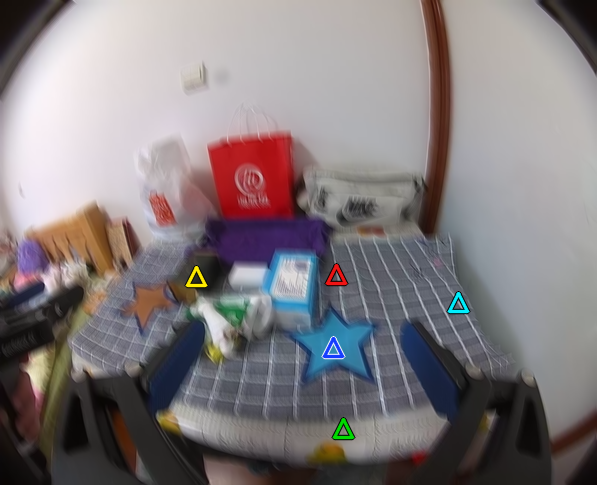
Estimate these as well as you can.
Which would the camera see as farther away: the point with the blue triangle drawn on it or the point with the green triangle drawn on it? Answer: The point with the blue triangle drawn on it.
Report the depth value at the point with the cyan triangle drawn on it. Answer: ~0.402 m.
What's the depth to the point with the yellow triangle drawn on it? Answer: ~0.437 m.
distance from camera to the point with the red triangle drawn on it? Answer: ~0.515 m.
